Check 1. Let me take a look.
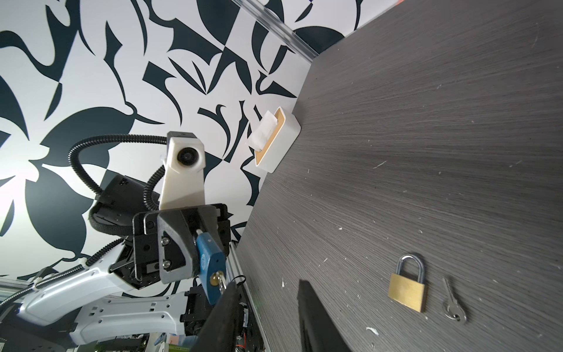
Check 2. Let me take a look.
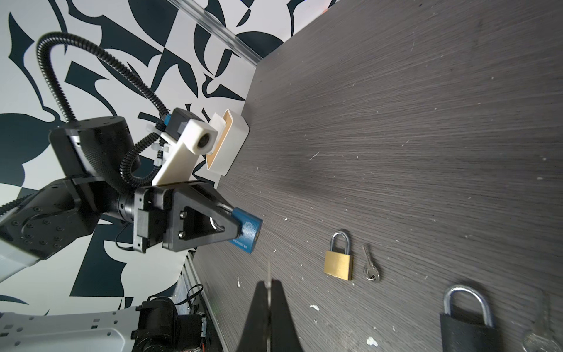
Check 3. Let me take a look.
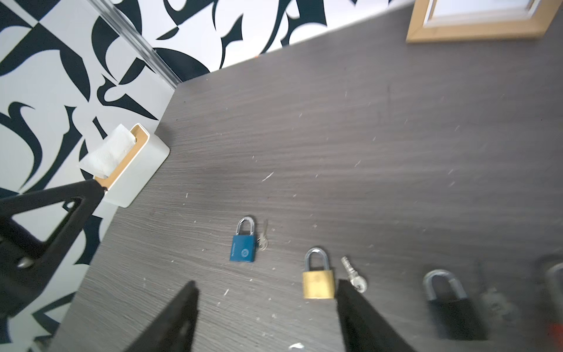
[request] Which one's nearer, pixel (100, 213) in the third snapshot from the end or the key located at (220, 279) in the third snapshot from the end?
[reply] key located at (220, 279) in the third snapshot from the end
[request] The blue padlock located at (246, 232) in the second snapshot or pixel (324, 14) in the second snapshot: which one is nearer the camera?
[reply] blue padlock located at (246, 232) in the second snapshot
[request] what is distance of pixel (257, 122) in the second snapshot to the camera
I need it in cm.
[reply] 58.7
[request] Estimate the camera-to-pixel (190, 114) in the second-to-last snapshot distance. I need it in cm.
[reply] 22.5
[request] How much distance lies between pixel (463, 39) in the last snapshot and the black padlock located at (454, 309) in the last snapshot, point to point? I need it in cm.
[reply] 33.5
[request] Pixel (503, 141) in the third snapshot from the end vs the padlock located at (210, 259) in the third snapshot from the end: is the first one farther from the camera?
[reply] yes
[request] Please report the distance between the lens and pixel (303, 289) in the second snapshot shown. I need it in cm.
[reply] 28.2
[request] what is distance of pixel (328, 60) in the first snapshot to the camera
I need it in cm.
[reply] 60.1
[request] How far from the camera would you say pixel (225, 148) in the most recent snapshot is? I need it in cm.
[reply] 41.9
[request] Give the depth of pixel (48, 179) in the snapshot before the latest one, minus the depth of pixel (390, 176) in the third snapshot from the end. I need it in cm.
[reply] 23.0
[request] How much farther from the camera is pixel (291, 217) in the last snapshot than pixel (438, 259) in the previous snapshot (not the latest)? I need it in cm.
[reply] 11.0
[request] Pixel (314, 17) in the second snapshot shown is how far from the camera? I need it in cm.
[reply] 53.5
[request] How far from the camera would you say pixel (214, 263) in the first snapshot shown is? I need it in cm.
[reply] 13.8
